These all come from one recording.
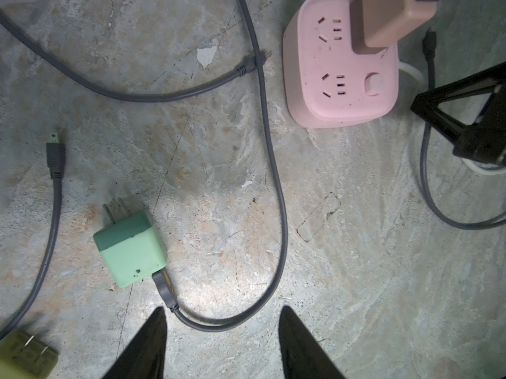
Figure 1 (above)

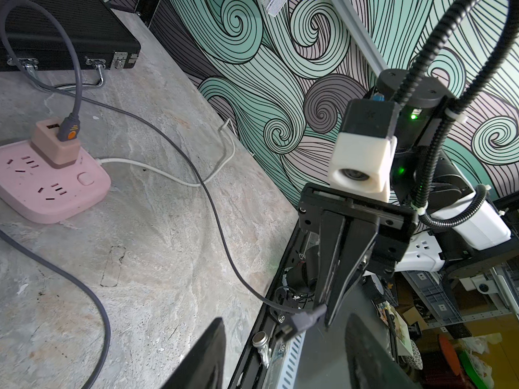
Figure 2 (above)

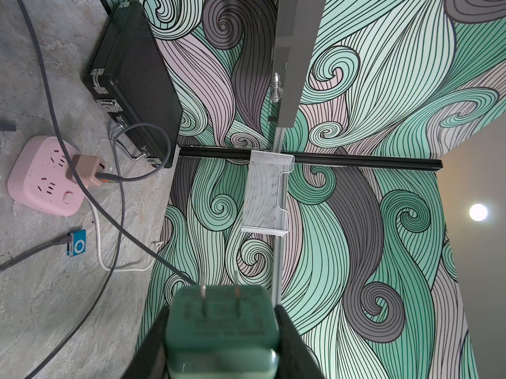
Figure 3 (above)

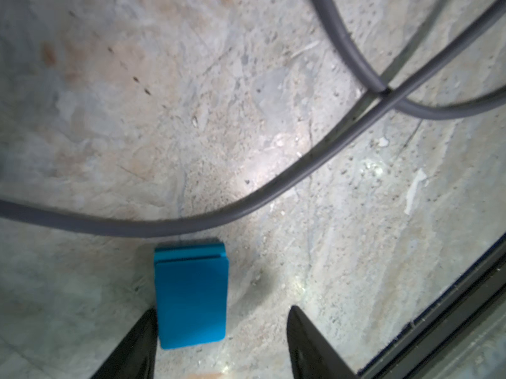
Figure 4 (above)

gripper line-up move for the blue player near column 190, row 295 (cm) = left by 1.3, up by 1.6
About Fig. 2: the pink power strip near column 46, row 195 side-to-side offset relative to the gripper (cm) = left by 29.4
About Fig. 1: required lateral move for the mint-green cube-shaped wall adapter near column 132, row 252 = left
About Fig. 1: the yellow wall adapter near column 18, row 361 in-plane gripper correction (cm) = left by 15.0, down by 8.5
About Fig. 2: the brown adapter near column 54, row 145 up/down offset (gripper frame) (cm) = up by 2.4
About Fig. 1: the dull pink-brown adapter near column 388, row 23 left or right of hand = right
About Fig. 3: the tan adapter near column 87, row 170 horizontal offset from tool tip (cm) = left by 20.3
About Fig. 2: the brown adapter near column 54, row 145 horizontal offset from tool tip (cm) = left by 27.9
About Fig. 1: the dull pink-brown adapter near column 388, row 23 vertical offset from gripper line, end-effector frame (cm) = up by 12.1
